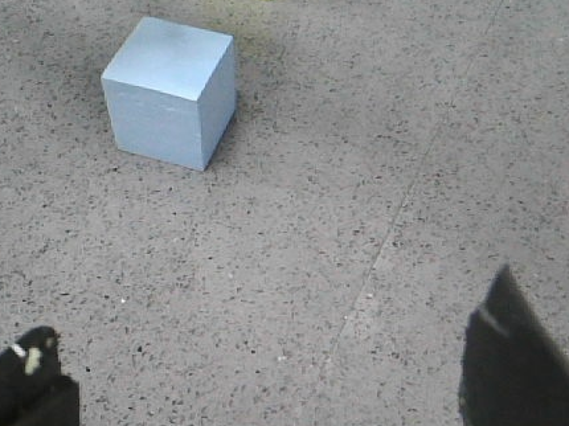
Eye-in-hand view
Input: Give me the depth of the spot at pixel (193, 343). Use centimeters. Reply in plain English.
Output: The depth of the spot at pixel (193, 343) is 32.9 cm.
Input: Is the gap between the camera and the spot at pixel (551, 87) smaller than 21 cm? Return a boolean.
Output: false
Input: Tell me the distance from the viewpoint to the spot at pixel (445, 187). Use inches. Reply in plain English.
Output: The spot at pixel (445, 187) appears at a camera distance of 15.6 in.
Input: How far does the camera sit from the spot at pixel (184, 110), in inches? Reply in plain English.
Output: The spot at pixel (184, 110) has a depth from the camera of 14.0 in.
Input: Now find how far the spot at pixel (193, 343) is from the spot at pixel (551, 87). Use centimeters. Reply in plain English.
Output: The distance of the spot at pixel (551, 87) from the spot at pixel (193, 343) is about 29.8 cm.
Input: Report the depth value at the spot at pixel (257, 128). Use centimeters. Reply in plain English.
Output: The distance from the camera to the spot at pixel (257, 128) is 41.9 cm.
